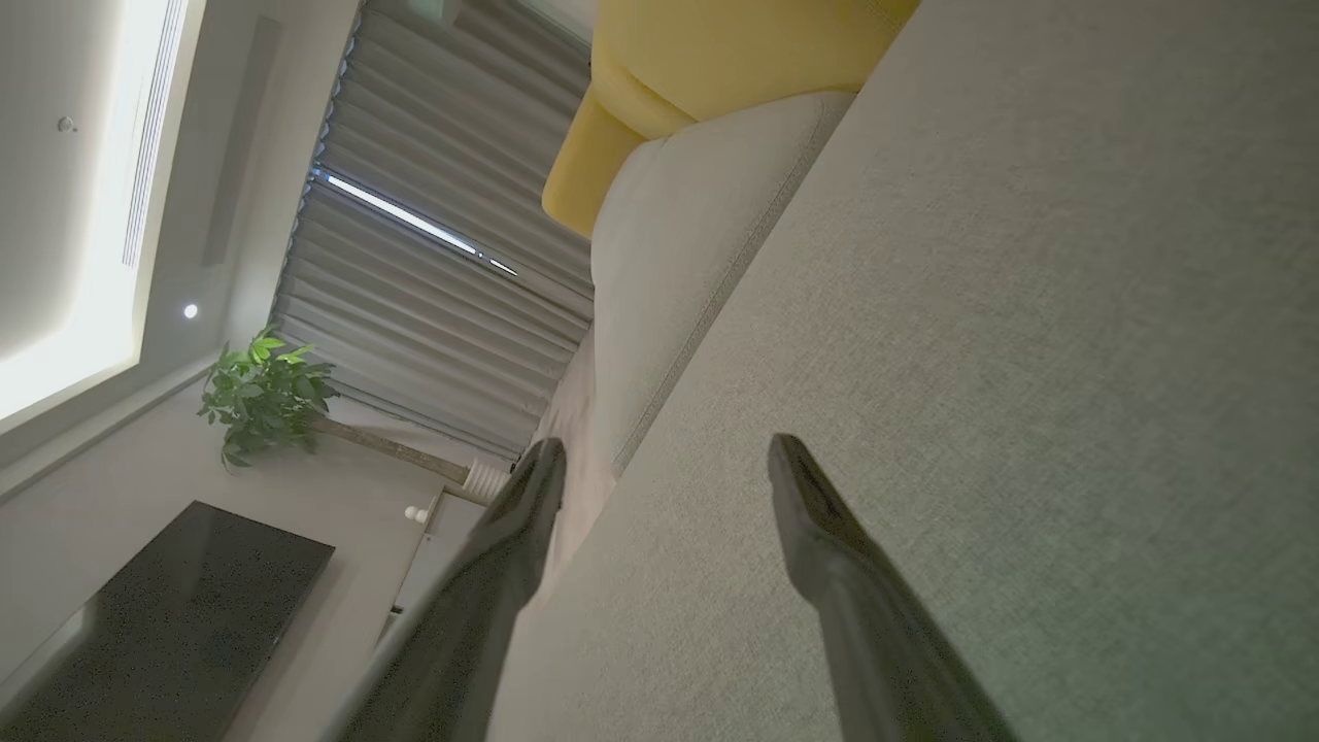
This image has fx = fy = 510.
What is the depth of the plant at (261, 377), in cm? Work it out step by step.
Actual size: about 66.3 cm
Opposite edges: (253, 339), (278, 445)
Apparent size = sqrt((278 - 253)^2 + (445 - 339)^2) = 109 px
Distance = focal length * actual size / apparent size = 510 * 66.3 / 109 = 310.2 cm
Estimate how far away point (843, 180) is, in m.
0.319
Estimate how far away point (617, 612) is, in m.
0.332
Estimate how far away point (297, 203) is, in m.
3.197
